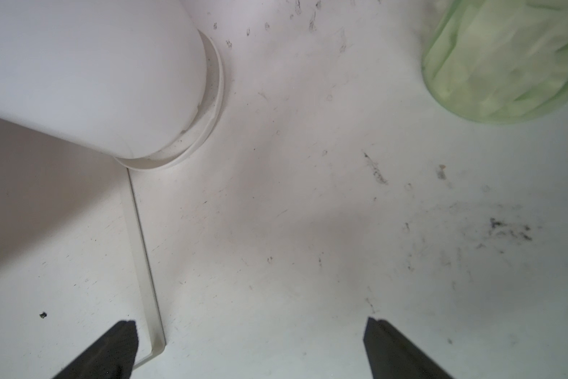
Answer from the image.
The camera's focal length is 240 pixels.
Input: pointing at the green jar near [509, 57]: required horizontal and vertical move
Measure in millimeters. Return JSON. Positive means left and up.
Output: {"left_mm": -106, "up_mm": 90}
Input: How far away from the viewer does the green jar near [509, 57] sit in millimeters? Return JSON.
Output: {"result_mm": 100}
